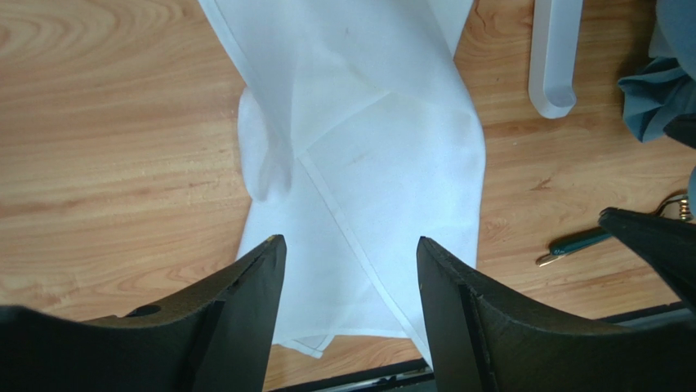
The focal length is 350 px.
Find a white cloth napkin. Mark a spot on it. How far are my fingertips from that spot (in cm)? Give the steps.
Where the fingertips would meet: at (350, 243), depth ≈ 14.9 cm
White cloth napkin: at (361, 135), depth ≈ 30.2 cm
Forward = object depth - fingertip depth = 30.2 - 14.9 = 15.3 cm
Right of the fingertips ≈ 0.8 cm
Down from the fingertips ≈ -7.3 cm
Total distance = √(forward² + right² + down²) = √(15.3² + 0.8² + (-7.3)²) = 17.0 cm
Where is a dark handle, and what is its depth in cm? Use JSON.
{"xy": [581, 240], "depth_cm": 38.5}
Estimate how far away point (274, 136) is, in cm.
28.2
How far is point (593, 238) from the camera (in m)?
0.387
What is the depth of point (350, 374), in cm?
41.1
